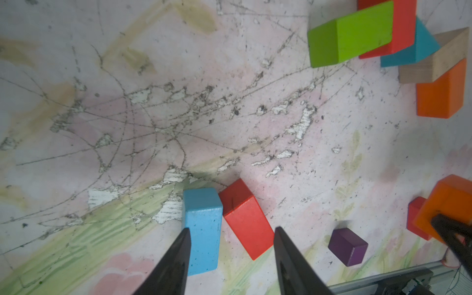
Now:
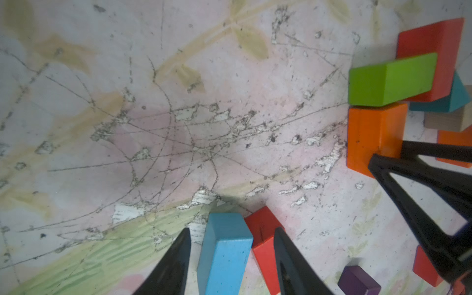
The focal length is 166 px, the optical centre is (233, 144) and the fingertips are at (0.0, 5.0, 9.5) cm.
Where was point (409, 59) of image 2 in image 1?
[362, 11]
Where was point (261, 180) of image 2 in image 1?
[231, 154]
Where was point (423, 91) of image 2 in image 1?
[382, 44]
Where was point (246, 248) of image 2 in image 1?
[217, 216]
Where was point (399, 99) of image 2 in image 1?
[356, 55]
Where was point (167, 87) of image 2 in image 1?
[116, 72]
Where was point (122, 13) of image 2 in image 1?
[55, 3]
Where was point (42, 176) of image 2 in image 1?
[11, 170]
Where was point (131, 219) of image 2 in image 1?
[106, 203]
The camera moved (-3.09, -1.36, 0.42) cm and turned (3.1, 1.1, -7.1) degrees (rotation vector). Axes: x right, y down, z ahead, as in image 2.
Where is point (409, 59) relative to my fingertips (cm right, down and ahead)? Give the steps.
In image 1: (362, 11)
Lens distortion: small
Corrected for the turn = (362, 11) rotated by (-3.1, -1.1, 7.1) degrees = (366, 43)
Parallax in x = 366 - 409 = -43 px
Pixels from centre = 366 - 233 = 133 px
Depth = (focal length * move right - pixels from centre * move ahead) / parallax = (166 * (-3.09) - 133 * 0.42) / (-43) = (-512.94 - 55.86) / (-43) = -568.8 / (-43) = 13.2 cm
Right of the camera ≈ 14.1 cm
Down from the camera ≈ -6.3 cm
From the fingertips = (right, down, depth) - fingertips = (14.1, -6.3, 13.2) - (0.0, 5.0, 9.5) = (14.1, -11.3, 3.7) cm
Between the fingers? no
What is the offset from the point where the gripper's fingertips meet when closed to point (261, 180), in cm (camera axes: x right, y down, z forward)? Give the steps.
In image 1: (231, 154)
Lens distortion: small
Corrected for the turn = (231, 154) rotated by (-3.1, -1.1, 7.1) degrees = (226, 163)
Parallax in x = 226 - 261 = -35 px
Pixels from centre = 226 - 233 = -7 px
Depth = (focal length * move right - pixels from centre * move ahead) / parallax = (166 * (-3.09) - (-7) * 0.42) / (-35) = (-512.94 - (-2.94)) / (-35) = -510 / (-35) = 14.6 cm
Right of the camera ≈ 2.5 cm
Down from the camera ≈ 3.0 cm
From the fingertips = (right, down, depth) - fingertips = (2.5, 3.0, 14.6) - (0.0, 5.0, 9.5) = (2.5, -2.0, 5.1) cm
Between the fingers? no
